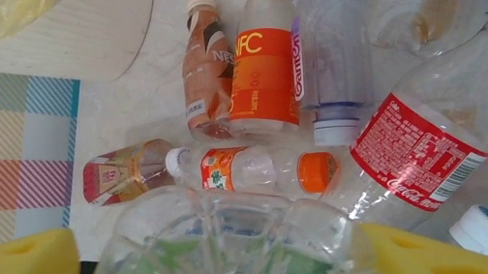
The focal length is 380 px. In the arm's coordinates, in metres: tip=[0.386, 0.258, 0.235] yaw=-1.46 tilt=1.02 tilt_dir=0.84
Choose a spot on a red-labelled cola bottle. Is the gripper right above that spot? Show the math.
Red-labelled cola bottle: pixel (417, 154)
Where the gripper would land: (468, 212)
Error right in the picture ≈ -0.004 m
Error up in the picture ≈ 0.033 m
Picture right, in the arm's axes = (cos(yaw), sin(yaw)) = (cos(-1.46), sin(-1.46)) = (0.111, -0.994)
Picture up, in the arm's axes = (-sin(yaw), cos(yaw)) = (0.994, 0.111)
Move = error right × picture right + error up × picture up = -0.004 × (0.111, -0.994) + 0.033 × (0.994, 0.111) = (0.032, 0.008) m
New position = tip + move = (0.386, 0.258) + (0.032, 0.008) = (0.418, 0.266) m
Length of the move = √(0.032² + 0.008²) = 0.033 m
Lined up (within 0.02 m)? 0.033 ≥ 0.02, so no
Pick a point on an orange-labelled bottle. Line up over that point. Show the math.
Orange-labelled bottle: pixel (264, 68)
Where the gripper would land: (468, 212)
Error right in the picture ≈ -0.110 m
Error up in the picture ≈ 0.110 m
Picture right, in the arm's axes = (cos(yaw), sin(yaw)) = (cos(-1.46), sin(-1.46)) = (0.111, -0.994)
Picture up, in the arm's axes = (-sin(yaw), cos(yaw)) = (0.994, 0.111)
Move = error right × picture right + error up × picture up = -0.110 × (0.111, -0.994) + 0.110 × (0.994, 0.111) = (0.097, 0.122) m
New position = tip + move = (0.386, 0.258) + (0.097, 0.122) = (0.483, 0.380) m
Length of the move = √(0.097² + 0.122²) = 0.156 m
Lined up to begin with (within 0.02 m)? 0.156 ≥ 0.02, so no
